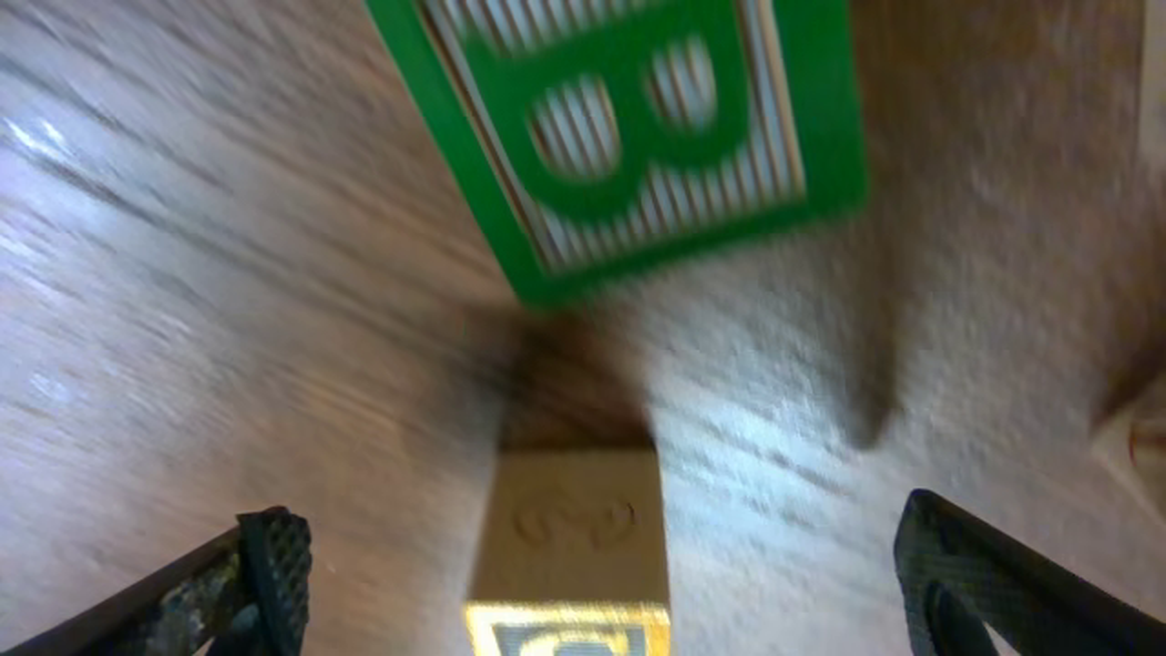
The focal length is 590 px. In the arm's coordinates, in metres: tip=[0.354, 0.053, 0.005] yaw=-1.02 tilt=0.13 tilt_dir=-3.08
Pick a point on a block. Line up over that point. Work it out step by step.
Block: pixel (569, 591)
Where the gripper would land: (578, 539)
Gap right in the picture: about 0.000 m
Gap up in the picture: about 0.006 m (measured in the arm's xy plane; from this camera angle, the point appears below the landing spot)
Picture right, in the arm's axes = (cos(yaw), sin(yaw)) = (cos(-1.02), sin(-1.02)) = (0.523, -0.852)
Picture up, in the arm's axes = (-sin(yaw), cos(yaw)) = (0.852, 0.523)
Move = gap right * picture right + gap up * picture up = 0.000 * (0.523, -0.852) + 0.006 * (0.852, 0.523) = (0.005, 0.003) m
New position = tip + move = (0.354, 0.053) + (0.005, 0.003) = (0.359, 0.056) m
Distance to move = sqrt(0.005^2 + 0.003^2) = 0.006 m
Lined up before the move (within 0.02 m)? 0.006 < 0.02, so yes
